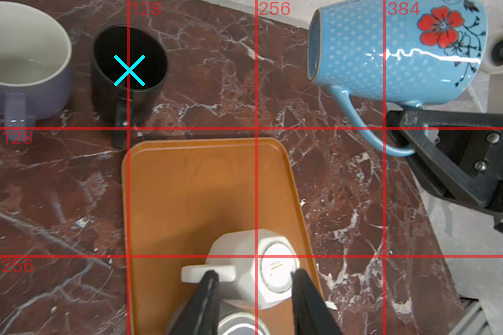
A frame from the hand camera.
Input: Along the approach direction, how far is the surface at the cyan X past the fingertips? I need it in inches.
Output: About 11.4 inches
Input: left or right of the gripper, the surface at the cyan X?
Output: Left
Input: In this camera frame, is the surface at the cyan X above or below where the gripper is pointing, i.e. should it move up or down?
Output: Up
